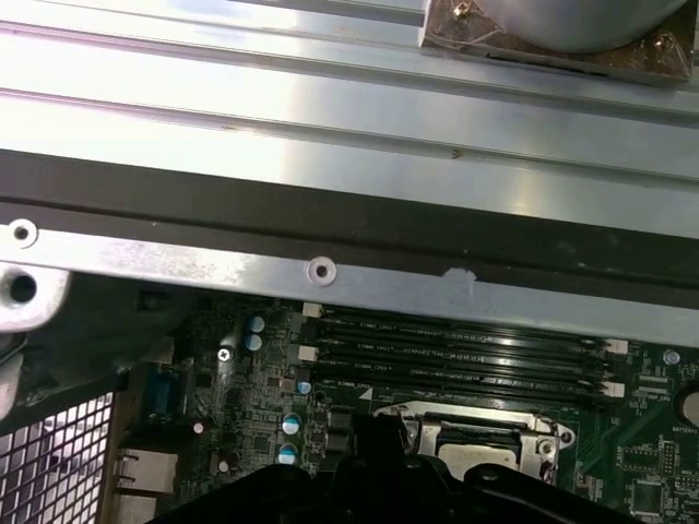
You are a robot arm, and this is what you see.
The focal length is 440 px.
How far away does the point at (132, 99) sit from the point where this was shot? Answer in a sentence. The depth at the point at (132, 99) is 231 millimeters.
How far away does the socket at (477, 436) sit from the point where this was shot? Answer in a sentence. The depth at the socket at (477, 436) is 212 millimeters.
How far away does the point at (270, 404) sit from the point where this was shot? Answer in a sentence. The depth at the point at (270, 404) is 215 millimeters.
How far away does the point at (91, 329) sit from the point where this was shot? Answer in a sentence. The depth at the point at (91, 329) is 108 millimeters.
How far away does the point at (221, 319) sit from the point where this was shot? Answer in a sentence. The depth at the point at (221, 319) is 217 millimeters.
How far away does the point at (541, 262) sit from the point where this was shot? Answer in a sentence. The depth at the point at (541, 262) is 72 millimeters.
